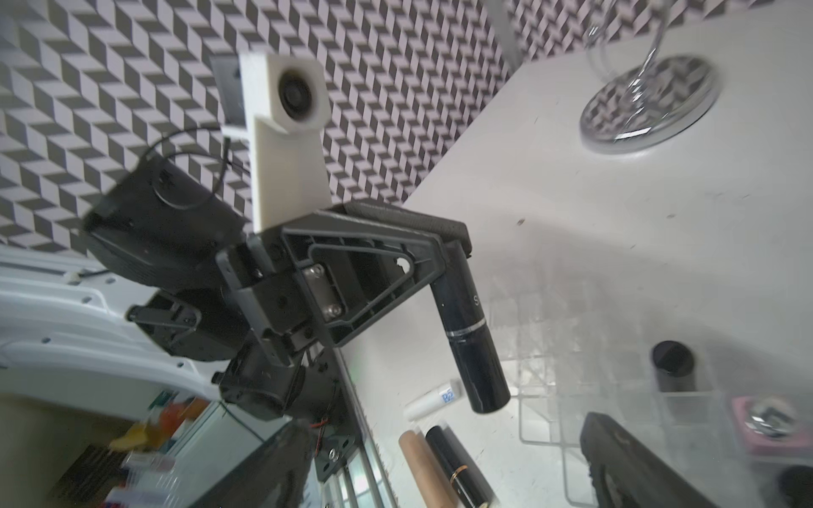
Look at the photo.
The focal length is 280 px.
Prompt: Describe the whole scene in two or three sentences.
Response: A black robot arm with a white camera mount holds a dark tube with a silver band over a white tabletop. Nearby are a clear compartmented organizer with a few items in it, some loose tubes, and a round shiny metal base. The wall behind has a grey, white and black geometric pattern.

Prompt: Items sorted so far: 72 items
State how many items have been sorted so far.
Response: 72 items

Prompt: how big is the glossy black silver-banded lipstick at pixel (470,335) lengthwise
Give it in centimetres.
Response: 6.3

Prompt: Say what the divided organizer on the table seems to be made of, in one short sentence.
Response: It seems to be made of clear plastic.

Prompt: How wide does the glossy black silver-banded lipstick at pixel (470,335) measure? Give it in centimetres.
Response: 1.8

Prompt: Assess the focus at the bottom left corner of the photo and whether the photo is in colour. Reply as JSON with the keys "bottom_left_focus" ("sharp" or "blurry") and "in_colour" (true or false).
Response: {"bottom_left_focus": "blurry", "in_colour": true}

